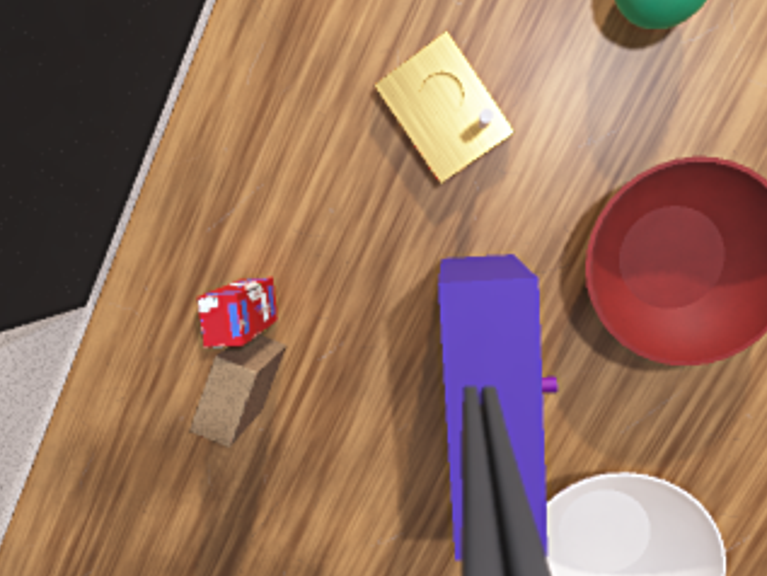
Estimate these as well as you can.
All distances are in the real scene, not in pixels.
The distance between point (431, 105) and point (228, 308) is 7.0 inches.
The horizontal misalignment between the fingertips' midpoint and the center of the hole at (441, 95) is 4.0 inches.
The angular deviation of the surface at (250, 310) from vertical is 1 deg.
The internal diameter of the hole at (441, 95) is 1.1 inches.
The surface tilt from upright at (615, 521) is 90 deg.
